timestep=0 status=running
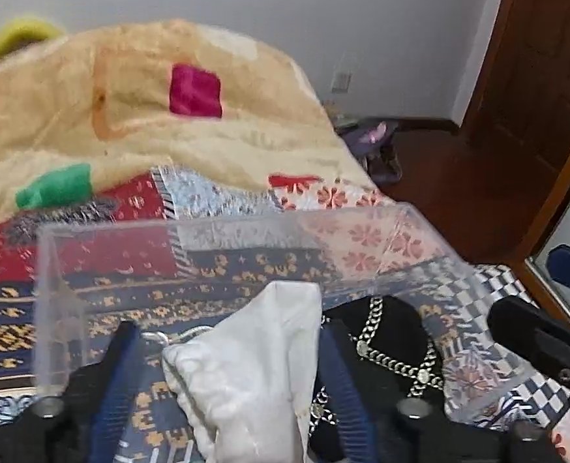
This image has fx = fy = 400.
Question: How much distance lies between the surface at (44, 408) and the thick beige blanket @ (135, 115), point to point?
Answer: The distance is about 52 cm.

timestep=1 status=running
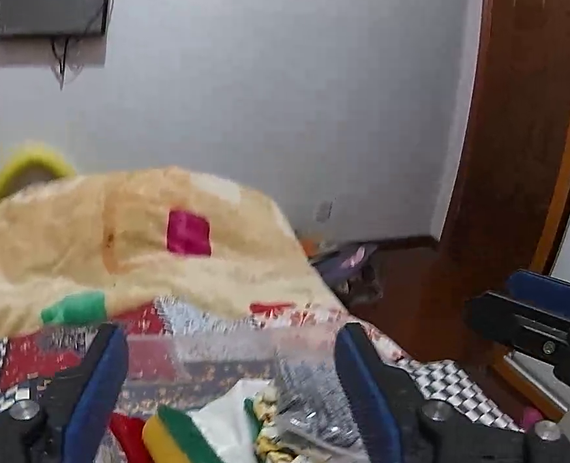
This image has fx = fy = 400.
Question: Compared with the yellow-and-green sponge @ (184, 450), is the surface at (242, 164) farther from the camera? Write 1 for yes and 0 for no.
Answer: 1

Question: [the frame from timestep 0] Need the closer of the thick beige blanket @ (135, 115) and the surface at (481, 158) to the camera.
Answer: Should be the thick beige blanket @ (135, 115).

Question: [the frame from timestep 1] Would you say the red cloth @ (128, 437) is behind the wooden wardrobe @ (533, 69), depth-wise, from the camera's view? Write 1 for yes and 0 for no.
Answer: 0

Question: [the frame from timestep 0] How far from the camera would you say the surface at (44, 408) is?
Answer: I'd say 7 cm.

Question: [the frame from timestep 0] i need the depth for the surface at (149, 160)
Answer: 43 cm from the camera.

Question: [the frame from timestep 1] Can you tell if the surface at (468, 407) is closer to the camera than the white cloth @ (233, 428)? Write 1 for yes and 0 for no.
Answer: 0

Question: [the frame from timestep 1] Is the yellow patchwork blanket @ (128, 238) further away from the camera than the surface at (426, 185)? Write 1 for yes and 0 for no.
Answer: 0

